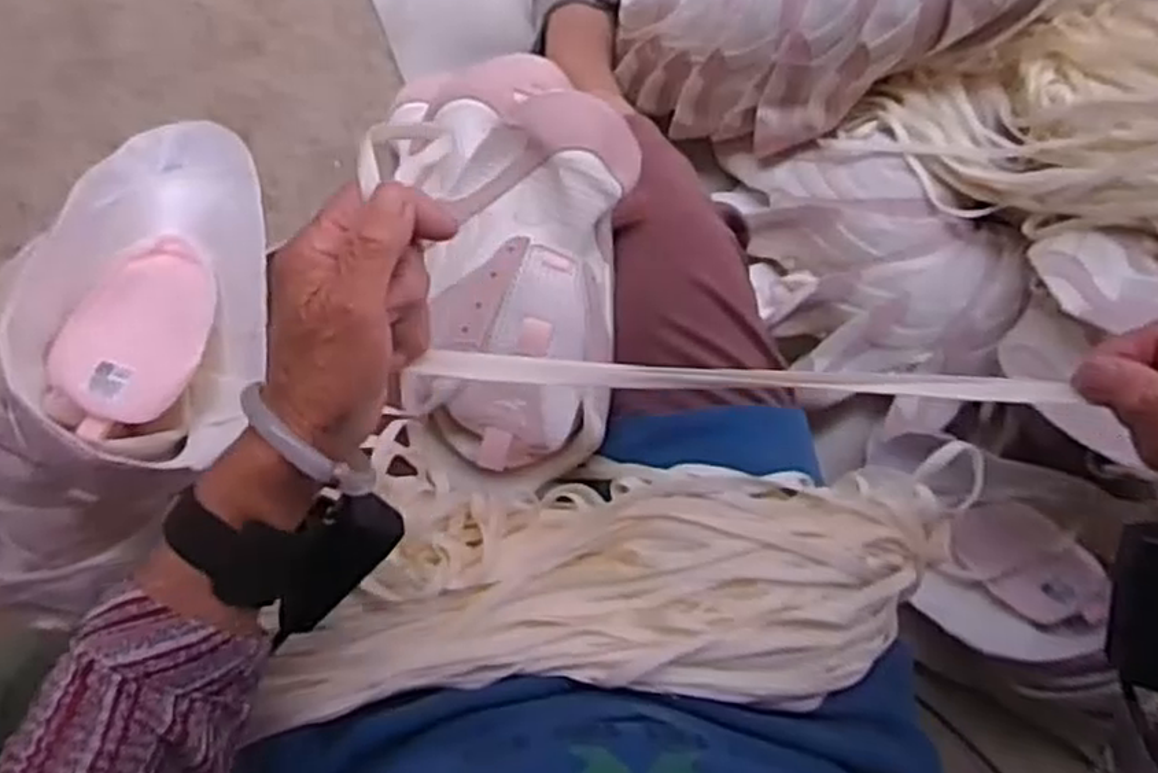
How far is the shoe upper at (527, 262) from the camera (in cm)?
57.2
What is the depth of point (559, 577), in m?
0.513
